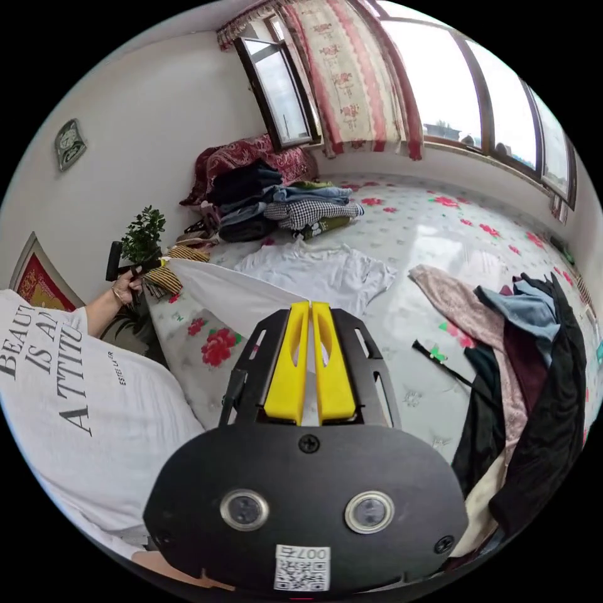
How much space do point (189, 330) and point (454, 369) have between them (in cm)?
82.4

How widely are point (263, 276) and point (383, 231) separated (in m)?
0.55

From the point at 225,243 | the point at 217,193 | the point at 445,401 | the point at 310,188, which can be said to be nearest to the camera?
the point at 445,401

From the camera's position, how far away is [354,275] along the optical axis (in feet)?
1.82

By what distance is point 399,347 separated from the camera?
0.38m

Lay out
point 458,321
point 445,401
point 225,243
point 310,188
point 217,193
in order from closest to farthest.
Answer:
point 445,401 → point 458,321 → point 310,188 → point 217,193 → point 225,243

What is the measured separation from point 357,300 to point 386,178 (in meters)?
1.33

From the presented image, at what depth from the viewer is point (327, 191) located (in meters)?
0.63

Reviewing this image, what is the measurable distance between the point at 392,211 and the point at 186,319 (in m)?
1.12

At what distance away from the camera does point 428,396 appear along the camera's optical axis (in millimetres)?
290

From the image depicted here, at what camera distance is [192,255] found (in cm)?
82.6

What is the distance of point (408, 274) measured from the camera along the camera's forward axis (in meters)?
0.51

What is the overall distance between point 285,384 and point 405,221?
3.072 ft

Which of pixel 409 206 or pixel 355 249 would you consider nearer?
pixel 355 249

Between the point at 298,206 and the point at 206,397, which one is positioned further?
the point at 298,206

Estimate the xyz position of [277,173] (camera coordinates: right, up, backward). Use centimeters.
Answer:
(-13.6, 71.9, -78.8)

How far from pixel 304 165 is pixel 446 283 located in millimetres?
1562

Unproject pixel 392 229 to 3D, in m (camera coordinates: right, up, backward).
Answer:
(0.404, 0.346, -0.685)

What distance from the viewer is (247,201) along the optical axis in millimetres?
807

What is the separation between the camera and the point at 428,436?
241 mm

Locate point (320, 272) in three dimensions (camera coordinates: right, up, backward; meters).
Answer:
(0.061, 0.120, -0.607)

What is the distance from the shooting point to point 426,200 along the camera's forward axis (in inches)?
32.73

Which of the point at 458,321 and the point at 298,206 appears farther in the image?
the point at 298,206
